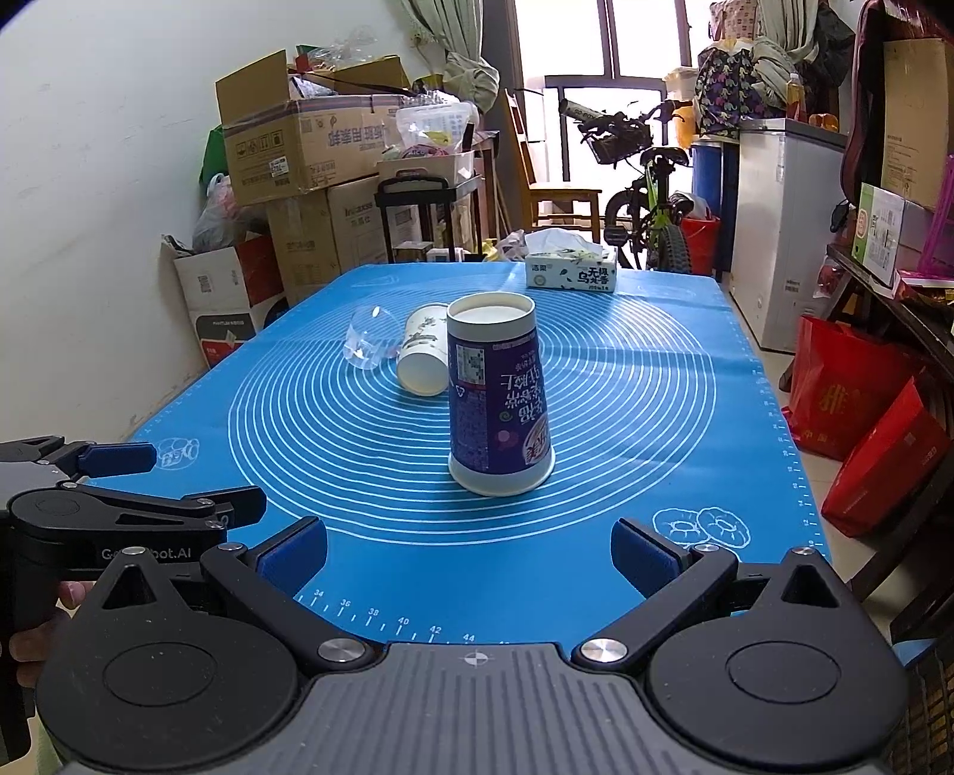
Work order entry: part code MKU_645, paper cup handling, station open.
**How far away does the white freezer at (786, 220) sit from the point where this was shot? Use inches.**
Roughly 41.2 inches from the viewpoint.

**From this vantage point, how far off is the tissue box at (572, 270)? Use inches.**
Somewhere near 23.7 inches.

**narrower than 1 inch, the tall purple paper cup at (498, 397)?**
nope

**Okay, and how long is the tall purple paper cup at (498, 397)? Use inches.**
About 5.4 inches.

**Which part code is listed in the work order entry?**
MKU_645

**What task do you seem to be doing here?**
Probably picking up or stacking cups

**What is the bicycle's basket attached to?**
The basket is on the front of the bicycle, below the handlebars.

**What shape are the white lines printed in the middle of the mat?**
They are concentric circles.

